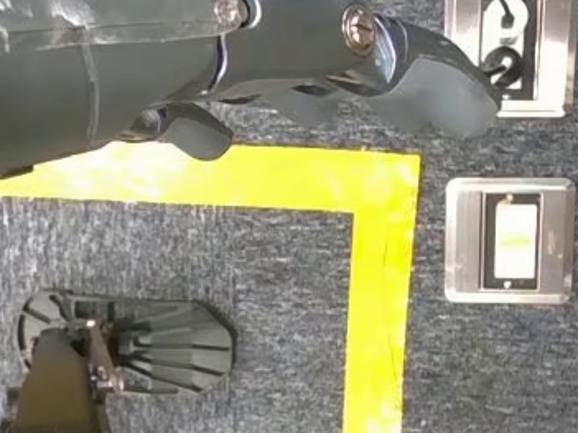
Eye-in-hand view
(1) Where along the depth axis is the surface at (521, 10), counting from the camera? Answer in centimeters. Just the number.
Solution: 68.1
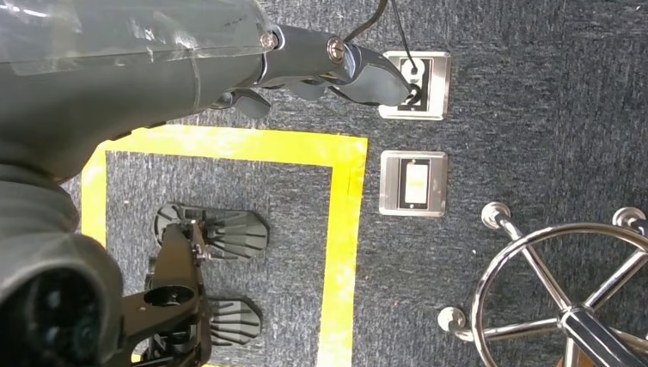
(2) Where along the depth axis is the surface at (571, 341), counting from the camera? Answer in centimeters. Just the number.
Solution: 61.9
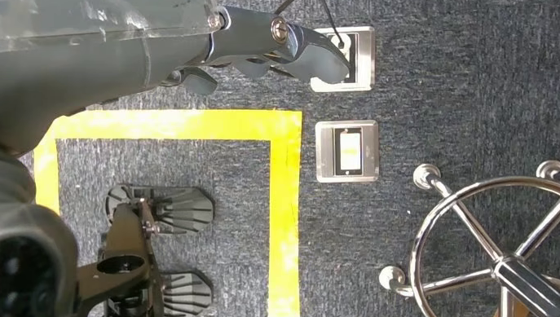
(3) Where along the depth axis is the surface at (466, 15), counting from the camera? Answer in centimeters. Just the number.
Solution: 68.9
